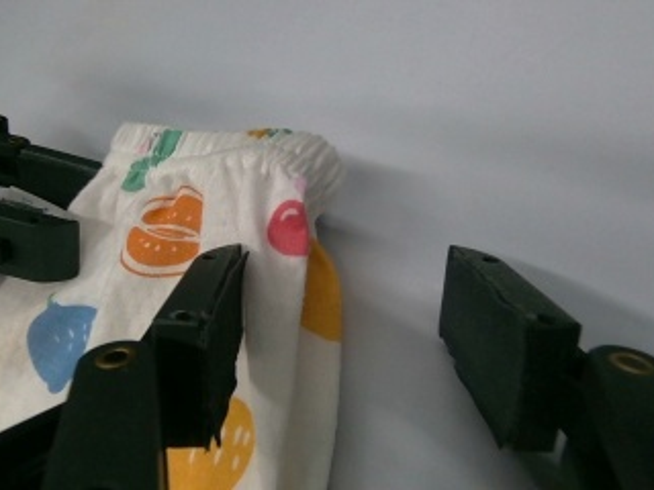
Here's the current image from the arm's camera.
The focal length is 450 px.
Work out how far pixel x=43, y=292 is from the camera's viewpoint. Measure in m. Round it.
approx. 0.14 meters

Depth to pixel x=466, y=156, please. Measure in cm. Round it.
approx. 14 centimeters

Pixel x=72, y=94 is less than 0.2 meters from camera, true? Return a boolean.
false

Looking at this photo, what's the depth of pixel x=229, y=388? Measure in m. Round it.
approx. 0.08 meters

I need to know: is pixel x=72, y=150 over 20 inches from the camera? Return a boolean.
false

